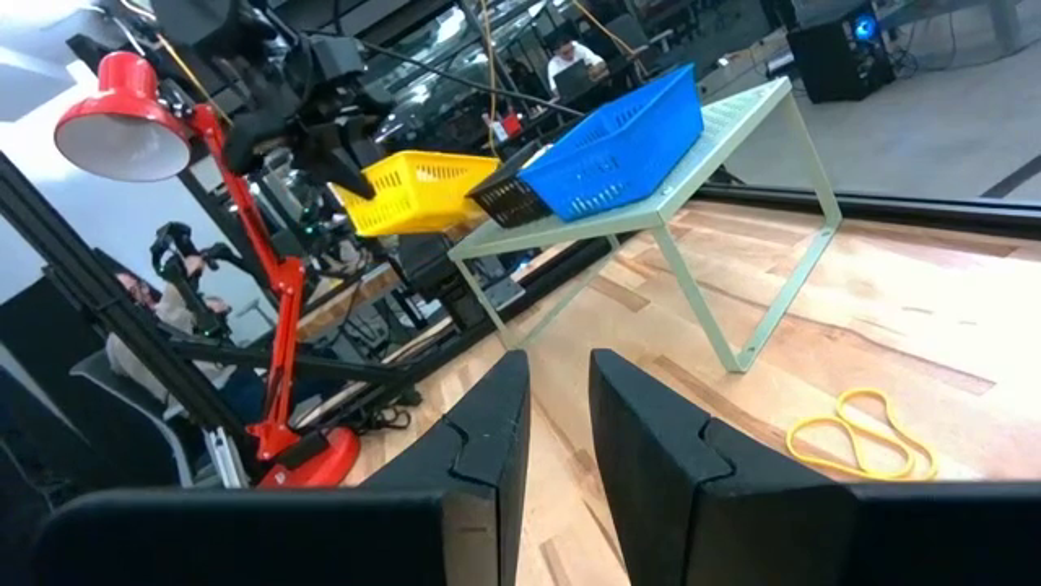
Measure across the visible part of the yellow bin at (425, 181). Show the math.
Actual size: about 8.0 cm
Edges: (414, 152), (419, 232)
Size in pixels = sqrt((419 - 414)^2 + (232 - 152)^2) = 80 px
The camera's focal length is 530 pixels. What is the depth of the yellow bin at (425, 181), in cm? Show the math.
Depth = focal length * actual size / size in pixels = 530 * 8.0 / 80 = 53.0 cm
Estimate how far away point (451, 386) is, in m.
0.697
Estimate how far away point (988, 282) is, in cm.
36.2
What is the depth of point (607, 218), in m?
0.412
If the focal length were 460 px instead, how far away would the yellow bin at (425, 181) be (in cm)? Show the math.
Depth = focal length * actual size / size in pixels = 460 * 8.0 / 80 = 46.0 cm
